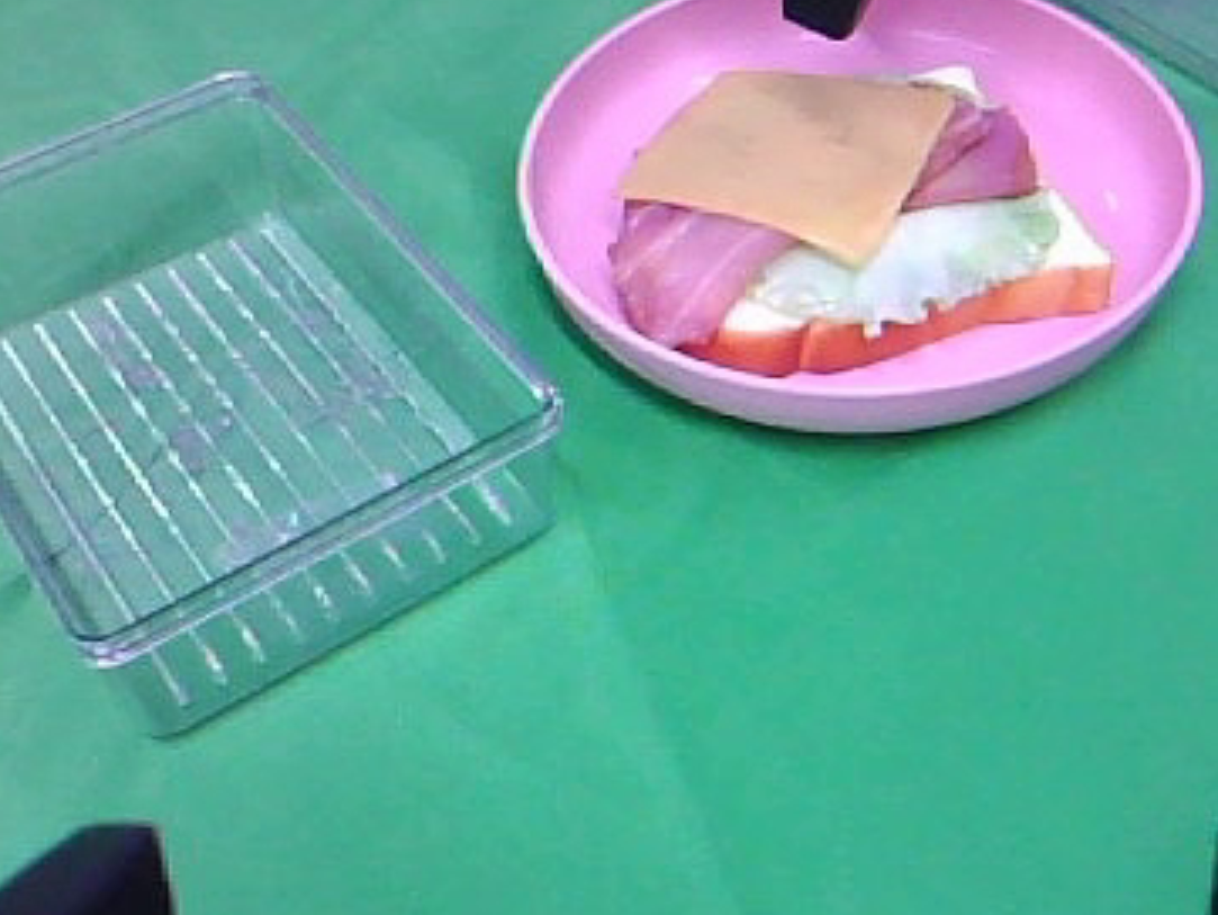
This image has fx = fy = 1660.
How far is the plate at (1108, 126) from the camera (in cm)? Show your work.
True size ≈ 20.5 cm
Edges: (520, 193), (1198, 212)
Size in pixels = √((1198 - 520)² + (212 - 193)²) = 678 px
Depth = focal length × true size / size in pixels = 1660 × 20.5 / 678 = 50.2 cm
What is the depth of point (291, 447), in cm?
48.6
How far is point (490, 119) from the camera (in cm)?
58.7
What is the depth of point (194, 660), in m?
0.411
